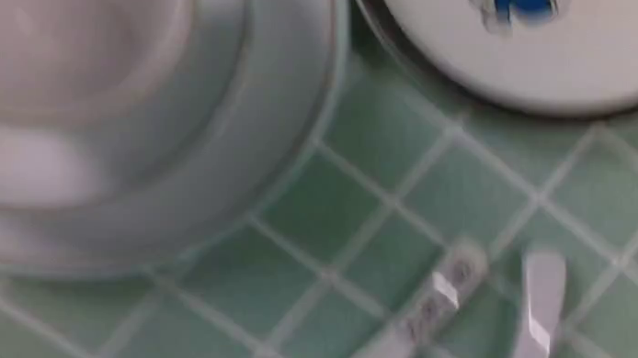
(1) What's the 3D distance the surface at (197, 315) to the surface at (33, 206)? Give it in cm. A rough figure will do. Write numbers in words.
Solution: seven centimetres
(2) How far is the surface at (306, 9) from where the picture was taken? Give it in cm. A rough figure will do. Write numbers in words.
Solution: thirty-three centimetres
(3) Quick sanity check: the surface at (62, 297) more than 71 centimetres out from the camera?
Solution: no
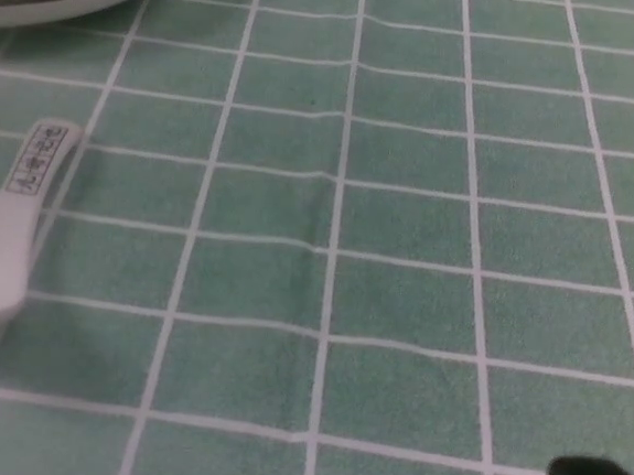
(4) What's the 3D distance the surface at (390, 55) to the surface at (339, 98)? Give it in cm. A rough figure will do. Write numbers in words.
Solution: four centimetres
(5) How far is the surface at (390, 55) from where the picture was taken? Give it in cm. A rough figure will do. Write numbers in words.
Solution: forty-four centimetres
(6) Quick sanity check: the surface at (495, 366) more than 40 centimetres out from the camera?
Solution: no
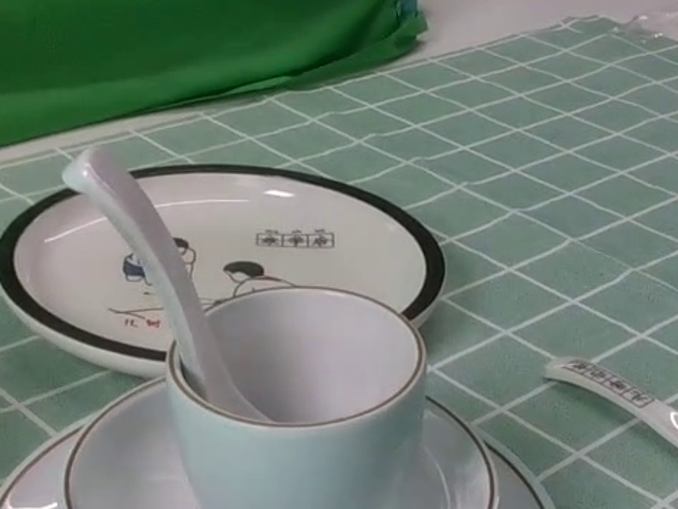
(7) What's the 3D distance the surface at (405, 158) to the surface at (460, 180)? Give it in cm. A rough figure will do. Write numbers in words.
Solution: four centimetres
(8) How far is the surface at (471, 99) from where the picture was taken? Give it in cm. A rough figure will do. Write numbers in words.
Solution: eighty-two centimetres
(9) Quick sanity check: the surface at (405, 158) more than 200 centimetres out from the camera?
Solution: no
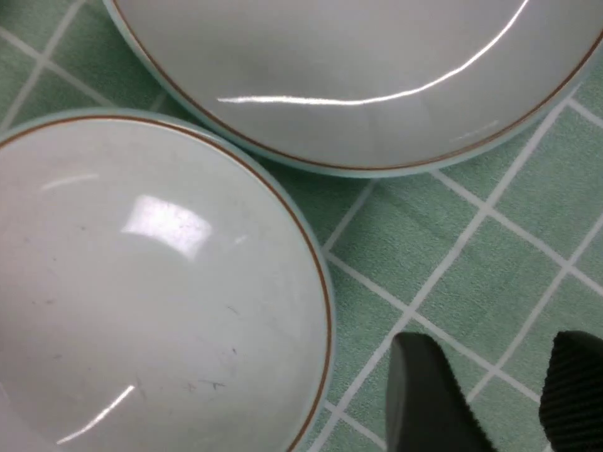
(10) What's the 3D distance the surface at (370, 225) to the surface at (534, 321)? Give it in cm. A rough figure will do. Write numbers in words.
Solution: seven centimetres
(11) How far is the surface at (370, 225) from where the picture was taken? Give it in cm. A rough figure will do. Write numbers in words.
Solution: twenty-one centimetres
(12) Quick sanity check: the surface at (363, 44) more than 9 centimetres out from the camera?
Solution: yes
